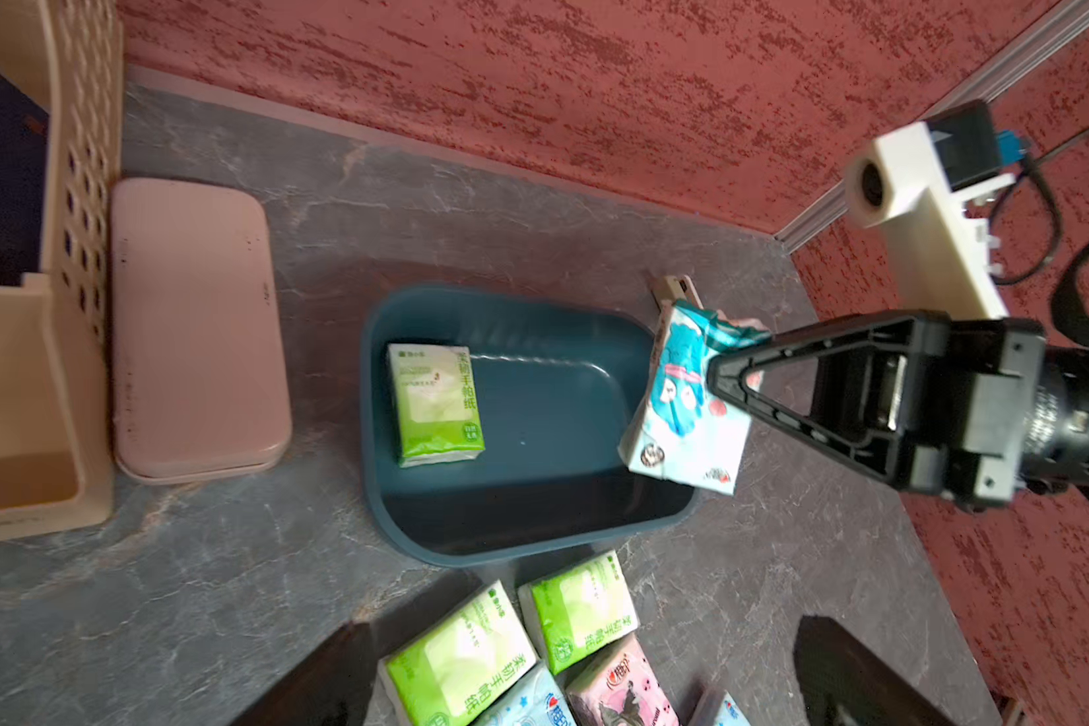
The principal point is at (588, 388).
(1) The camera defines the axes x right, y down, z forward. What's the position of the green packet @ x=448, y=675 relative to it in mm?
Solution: -74, 144, 240
